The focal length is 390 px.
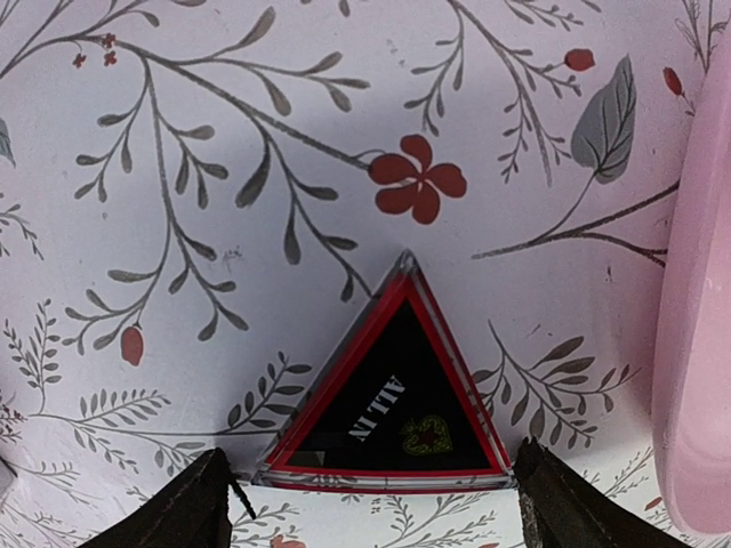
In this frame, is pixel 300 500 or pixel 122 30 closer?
pixel 122 30

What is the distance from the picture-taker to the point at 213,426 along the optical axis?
0.091 meters

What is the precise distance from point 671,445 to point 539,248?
0.181 feet

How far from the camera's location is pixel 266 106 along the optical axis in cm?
7.4

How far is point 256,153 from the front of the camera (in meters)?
0.076

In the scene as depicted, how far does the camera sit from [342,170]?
3.03 inches

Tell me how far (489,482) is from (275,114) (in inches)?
4.13

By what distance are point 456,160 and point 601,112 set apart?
0.039m

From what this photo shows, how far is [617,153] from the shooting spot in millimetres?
76

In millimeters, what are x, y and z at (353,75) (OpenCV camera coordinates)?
(-3, -40, 73)

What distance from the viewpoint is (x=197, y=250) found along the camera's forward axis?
80 millimetres

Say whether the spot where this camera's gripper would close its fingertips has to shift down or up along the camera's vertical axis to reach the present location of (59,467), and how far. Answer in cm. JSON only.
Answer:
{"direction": "down", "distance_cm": 1.8}

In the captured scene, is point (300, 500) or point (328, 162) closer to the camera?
point (328, 162)

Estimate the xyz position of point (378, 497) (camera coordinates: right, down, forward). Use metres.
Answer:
(0.003, 0.063, 0.097)

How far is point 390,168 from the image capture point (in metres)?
0.077

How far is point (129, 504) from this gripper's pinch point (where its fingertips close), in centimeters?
8.7

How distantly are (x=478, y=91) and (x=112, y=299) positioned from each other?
9.8 cm

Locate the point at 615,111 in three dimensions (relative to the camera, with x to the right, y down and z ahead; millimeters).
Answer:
(58, -38, 74)

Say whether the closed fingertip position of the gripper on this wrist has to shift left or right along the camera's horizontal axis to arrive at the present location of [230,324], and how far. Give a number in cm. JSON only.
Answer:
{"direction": "left", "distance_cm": 3.2}

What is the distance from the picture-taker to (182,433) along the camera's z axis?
0.300 ft

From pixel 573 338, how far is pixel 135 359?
0.363 ft

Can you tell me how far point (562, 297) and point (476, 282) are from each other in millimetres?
22

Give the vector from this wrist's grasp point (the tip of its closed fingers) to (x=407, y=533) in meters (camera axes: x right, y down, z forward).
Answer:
(0.011, 0.028, 0.007)

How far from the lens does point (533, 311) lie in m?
0.084
